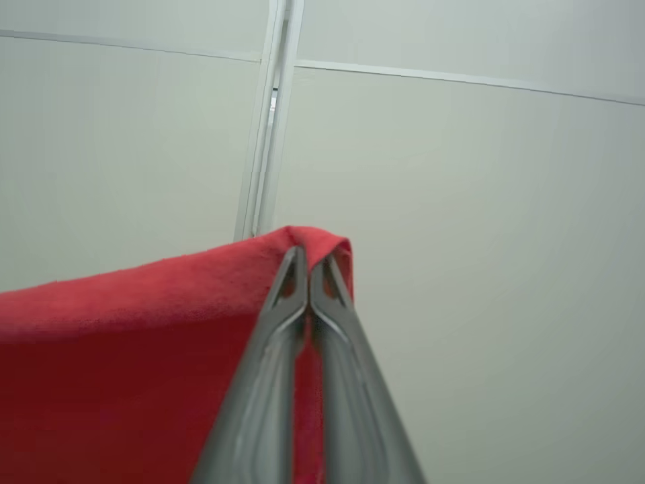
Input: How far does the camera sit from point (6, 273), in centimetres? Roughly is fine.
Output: 70 centimetres
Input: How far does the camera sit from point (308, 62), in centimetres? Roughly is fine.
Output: 76 centimetres
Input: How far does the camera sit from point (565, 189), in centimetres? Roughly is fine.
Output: 75 centimetres
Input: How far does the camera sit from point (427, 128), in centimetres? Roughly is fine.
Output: 75 centimetres
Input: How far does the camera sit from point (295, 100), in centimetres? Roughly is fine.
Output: 76 centimetres
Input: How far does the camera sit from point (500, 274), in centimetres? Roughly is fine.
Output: 74 centimetres
